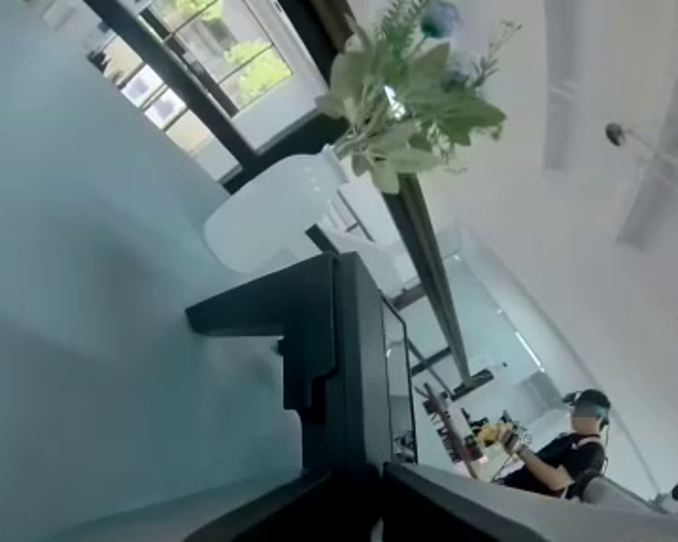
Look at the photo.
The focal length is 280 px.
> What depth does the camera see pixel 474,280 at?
About 4.90 m from the camera.
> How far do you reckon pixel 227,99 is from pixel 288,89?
1.38 m
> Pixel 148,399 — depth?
0.10 m or so.
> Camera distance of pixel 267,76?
It's about 5.91 m away.
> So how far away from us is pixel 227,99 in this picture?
Around 6.00 m.
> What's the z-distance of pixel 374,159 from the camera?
I'd estimate 0.25 m.
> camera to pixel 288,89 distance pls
Depth: 6.33 m.
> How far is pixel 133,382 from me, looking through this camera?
0.10 m.
